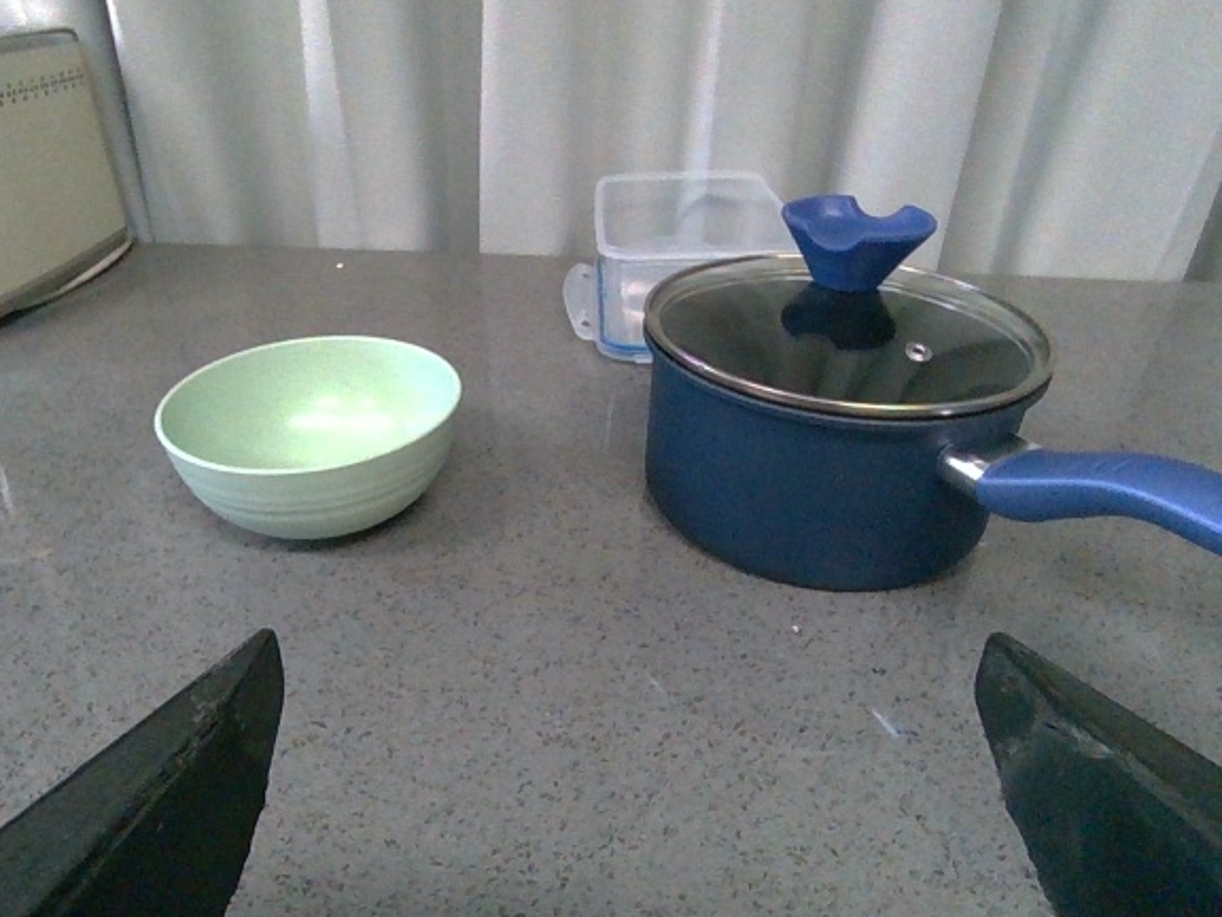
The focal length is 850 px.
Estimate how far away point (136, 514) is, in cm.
41.0
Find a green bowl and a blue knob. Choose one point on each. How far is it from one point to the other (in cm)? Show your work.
Green bowl: pixel (310, 438), depth ≈ 44.3 cm
Blue knob: pixel (851, 247), depth ≈ 33.4 cm
Offset across the image ≈ 25.5 cm
Depth offset = 44.3 - 33.4 = 10.9 cm
Total distance = sqrt(offset across the image^2 + depth offset^2) = sqrt(25.5^2 + 10.9^2) = 27.7 cm
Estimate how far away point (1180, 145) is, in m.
0.661
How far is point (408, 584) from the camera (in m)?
0.363
